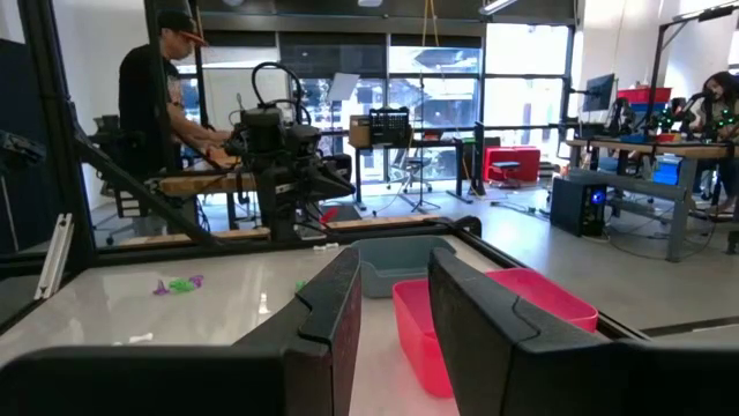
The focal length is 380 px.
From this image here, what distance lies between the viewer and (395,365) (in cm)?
39.2

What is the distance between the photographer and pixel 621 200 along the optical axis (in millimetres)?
3322

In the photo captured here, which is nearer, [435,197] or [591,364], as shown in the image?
[591,364]

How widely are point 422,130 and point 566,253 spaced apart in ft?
6.880

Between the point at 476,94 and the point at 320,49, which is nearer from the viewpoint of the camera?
the point at 320,49

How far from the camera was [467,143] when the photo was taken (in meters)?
4.376

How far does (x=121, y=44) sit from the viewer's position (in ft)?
11.345

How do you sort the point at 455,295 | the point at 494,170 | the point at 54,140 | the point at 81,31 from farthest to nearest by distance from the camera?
the point at 494,170 → the point at 81,31 → the point at 54,140 → the point at 455,295

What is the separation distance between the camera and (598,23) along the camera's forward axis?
4314mm

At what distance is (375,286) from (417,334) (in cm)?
18.6

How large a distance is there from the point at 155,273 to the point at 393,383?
465 millimetres

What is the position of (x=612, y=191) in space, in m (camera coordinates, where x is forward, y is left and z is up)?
(3.417, -2.244, 0.136)

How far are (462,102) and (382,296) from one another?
4.369m

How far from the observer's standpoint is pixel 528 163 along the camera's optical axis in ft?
14.964

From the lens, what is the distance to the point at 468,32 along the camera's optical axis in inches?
174.35

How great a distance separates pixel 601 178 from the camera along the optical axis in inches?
125.29

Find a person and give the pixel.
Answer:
(139, 93)

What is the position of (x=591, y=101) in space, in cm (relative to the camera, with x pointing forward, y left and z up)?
(341.3, -205.2, 96.0)
